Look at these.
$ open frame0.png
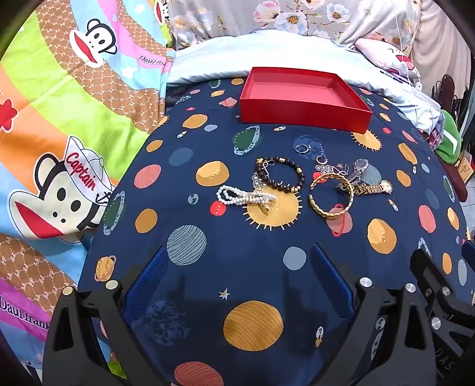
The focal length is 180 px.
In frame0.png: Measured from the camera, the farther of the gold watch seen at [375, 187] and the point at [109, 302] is the gold watch seen at [375, 187].
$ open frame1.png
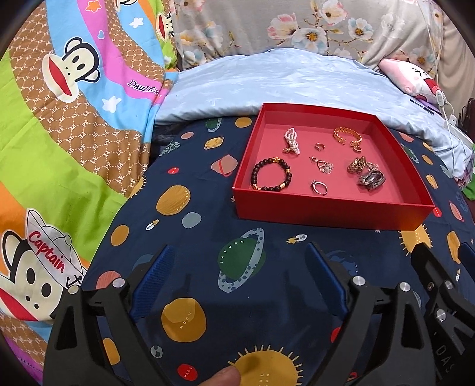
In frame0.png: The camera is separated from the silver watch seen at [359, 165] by 0.23 m.
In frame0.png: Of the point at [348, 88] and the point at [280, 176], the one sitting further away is the point at [348, 88].
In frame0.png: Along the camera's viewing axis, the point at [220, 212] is 0.21 m out.
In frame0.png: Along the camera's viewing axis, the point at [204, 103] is 0.39 m out.
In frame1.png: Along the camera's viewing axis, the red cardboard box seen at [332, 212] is 0.16 m out.
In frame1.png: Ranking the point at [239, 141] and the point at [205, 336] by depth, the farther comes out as the point at [239, 141].
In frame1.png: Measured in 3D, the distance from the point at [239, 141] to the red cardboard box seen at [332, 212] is 0.22 m.
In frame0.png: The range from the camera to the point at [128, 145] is 0.35 m.
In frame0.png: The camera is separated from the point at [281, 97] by 0.37 m.
